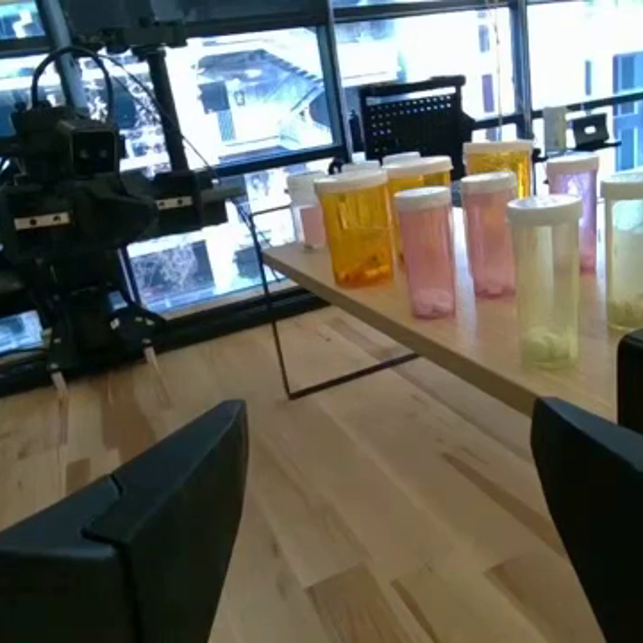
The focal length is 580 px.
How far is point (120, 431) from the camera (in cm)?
54.2
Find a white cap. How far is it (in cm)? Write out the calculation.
Location: (552, 208)
Edges: (508, 210), (581, 210)
Span in pixels = 581 - 508 = 73 px
Physical span ≈ 2.5 cm
Depth = focal length * physical span / span in pixels = 580 * 2.5 / 73 = 19.9 cm
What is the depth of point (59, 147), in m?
0.535
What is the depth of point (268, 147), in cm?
370.6
